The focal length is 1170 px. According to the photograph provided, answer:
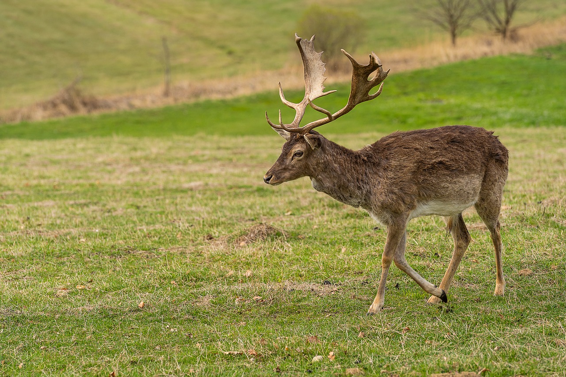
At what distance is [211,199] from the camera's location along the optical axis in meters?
28.7

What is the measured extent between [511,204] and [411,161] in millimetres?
9177

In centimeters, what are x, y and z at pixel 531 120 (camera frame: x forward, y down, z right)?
(5603, -327, 1195)

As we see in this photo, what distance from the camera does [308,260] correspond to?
59.5ft

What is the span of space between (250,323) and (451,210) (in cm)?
314

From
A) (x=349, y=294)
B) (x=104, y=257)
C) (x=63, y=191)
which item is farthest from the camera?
(x=63, y=191)

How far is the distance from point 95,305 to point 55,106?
212 feet

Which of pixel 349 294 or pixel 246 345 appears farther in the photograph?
pixel 349 294

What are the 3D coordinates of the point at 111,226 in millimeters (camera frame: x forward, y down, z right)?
(23547, 777, -3469)

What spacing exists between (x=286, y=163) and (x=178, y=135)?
45231mm

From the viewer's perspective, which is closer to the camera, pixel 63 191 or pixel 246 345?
pixel 246 345

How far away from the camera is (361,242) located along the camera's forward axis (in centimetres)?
1972

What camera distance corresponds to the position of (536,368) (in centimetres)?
1051

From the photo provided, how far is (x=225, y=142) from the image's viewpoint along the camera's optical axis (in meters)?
52.1

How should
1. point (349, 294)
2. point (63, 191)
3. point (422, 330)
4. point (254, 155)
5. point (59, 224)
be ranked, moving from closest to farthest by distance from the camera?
point (422, 330)
point (349, 294)
point (59, 224)
point (63, 191)
point (254, 155)

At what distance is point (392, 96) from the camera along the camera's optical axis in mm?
75312

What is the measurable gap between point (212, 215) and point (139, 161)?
18323 millimetres

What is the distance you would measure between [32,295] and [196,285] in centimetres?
229

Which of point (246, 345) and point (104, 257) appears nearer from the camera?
point (246, 345)

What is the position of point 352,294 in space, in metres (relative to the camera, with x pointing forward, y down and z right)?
(15.47, 1.41, 0.92)

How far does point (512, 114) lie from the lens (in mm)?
58594

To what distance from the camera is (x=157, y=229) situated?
74.4ft

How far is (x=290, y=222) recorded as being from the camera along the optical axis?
2278 cm
